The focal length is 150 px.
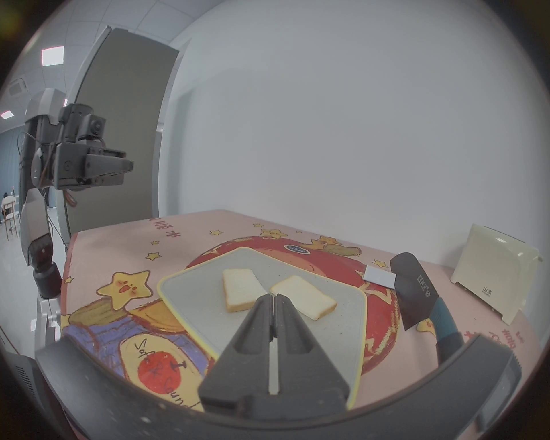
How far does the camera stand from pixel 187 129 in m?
0.791

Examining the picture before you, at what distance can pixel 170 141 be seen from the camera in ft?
2.941

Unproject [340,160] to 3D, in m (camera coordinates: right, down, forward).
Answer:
(0.216, -0.199, 0.447)

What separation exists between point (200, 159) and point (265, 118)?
447 millimetres

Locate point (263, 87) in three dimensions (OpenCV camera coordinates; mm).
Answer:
(-50, -595, 523)

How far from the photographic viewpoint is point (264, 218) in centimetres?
60.8

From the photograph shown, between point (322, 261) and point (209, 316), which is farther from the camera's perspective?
point (322, 261)

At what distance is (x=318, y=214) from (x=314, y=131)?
0.298m

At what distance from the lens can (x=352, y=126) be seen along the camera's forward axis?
1.341ft

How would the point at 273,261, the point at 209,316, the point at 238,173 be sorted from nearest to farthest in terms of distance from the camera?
the point at 209,316 < the point at 273,261 < the point at 238,173

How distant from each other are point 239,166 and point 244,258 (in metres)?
0.475

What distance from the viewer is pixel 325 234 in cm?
50.4

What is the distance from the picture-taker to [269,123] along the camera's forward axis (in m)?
0.542

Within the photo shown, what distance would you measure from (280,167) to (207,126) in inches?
21.12

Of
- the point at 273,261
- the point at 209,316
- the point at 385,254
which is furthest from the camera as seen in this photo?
the point at 385,254

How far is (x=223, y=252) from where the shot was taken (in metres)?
0.317

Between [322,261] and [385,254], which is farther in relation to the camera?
[385,254]

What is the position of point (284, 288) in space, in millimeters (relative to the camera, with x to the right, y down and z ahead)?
(14, 100, 207)

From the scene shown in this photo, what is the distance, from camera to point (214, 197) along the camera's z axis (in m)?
0.732

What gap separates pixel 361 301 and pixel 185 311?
0.826 ft

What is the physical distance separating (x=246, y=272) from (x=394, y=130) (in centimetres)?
58.0

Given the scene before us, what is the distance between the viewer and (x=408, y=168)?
1.148ft
